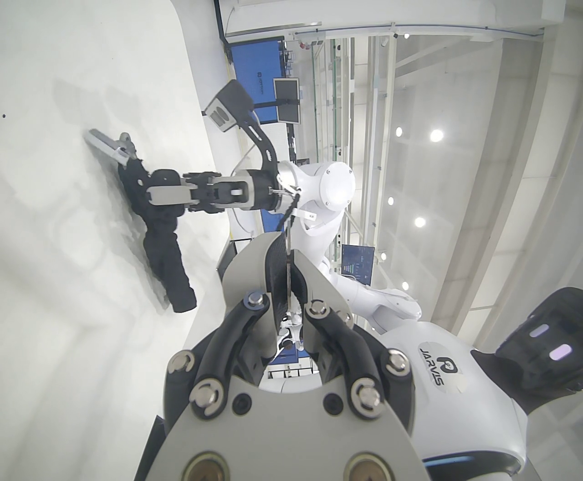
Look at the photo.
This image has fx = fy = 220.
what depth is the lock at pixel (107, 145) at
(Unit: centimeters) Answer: It's roughly 22.7 centimeters from the lens.
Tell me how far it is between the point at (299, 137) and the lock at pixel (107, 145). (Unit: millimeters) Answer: Looks like 5494 millimeters.
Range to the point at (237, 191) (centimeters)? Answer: Maybe 27.4 centimeters.
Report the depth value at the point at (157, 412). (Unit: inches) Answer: 11.4 inches.
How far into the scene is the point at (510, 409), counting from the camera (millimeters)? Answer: The depth is 326 millimeters.
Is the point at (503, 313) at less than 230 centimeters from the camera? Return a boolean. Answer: false
